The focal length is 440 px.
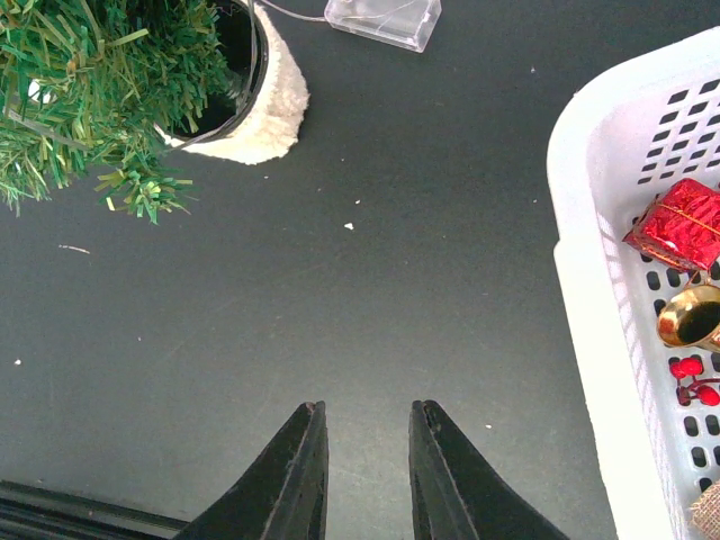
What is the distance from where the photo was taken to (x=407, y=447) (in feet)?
0.95

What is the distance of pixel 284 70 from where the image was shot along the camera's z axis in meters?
0.27

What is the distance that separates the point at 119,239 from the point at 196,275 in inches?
3.63

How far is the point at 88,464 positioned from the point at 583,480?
0.40 meters

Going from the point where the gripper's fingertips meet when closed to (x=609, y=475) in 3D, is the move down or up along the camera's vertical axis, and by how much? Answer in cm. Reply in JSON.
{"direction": "down", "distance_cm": 4.1}

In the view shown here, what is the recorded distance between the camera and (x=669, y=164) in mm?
218

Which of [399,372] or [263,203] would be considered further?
[263,203]

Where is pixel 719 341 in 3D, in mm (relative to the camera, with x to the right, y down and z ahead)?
(173, 33, 207)

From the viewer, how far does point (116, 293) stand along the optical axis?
0.39 meters

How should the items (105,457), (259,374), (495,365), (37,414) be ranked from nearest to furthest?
(495,365), (259,374), (105,457), (37,414)

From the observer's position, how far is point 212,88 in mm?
244

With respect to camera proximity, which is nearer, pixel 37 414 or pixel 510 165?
pixel 510 165

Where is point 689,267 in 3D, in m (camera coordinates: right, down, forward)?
(0.165, -0.002, 0.216)

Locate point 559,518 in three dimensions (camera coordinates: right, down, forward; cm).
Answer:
(12.0, 14.5, 25.7)

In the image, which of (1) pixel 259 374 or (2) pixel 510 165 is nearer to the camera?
(2) pixel 510 165

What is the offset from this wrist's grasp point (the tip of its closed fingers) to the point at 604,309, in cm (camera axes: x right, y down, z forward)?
(9.0, -1.9, 6.7)

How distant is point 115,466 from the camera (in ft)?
1.25

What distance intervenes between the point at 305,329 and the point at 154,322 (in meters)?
0.14

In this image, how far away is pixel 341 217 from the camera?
1.034 feet

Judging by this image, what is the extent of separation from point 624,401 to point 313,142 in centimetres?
25.5

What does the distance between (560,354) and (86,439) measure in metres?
0.40

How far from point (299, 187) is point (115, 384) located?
241mm

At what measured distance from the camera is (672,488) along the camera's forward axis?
209 mm

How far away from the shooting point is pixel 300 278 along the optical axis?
1.064 ft

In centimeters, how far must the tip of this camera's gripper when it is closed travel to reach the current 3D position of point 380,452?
22.1

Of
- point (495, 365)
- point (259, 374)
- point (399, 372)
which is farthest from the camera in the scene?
point (259, 374)

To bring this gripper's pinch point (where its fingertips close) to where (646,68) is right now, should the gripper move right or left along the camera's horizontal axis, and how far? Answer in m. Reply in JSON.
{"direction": "right", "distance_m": 0.105}
